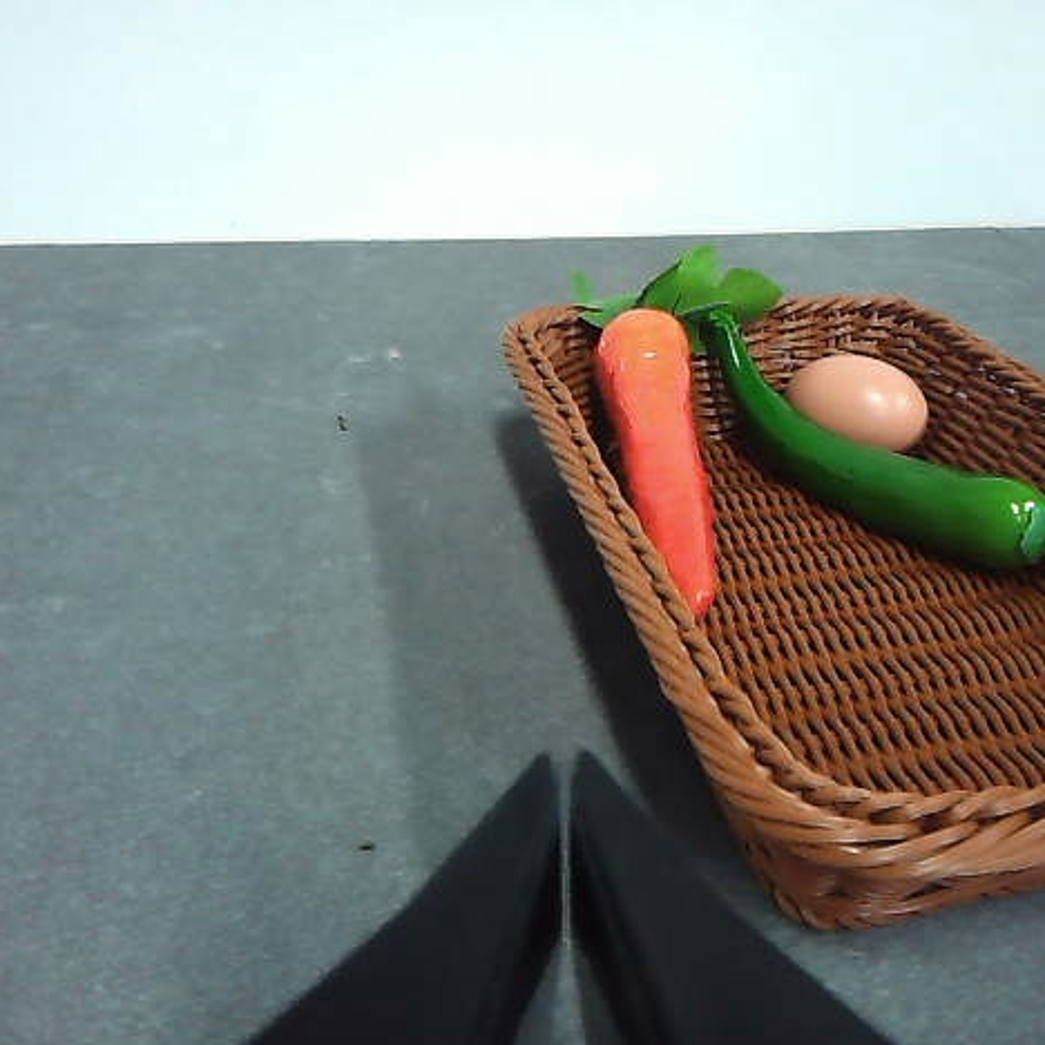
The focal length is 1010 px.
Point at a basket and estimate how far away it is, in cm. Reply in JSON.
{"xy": [923, 731], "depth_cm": 29.9}
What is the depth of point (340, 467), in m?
0.441
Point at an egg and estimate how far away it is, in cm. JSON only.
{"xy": [858, 396], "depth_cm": 41.8}
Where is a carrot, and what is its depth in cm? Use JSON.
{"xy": [641, 362], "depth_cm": 39.6}
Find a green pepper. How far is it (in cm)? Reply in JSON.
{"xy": [983, 519], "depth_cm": 34.8}
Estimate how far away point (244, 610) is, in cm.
35.3
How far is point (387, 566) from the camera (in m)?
0.379
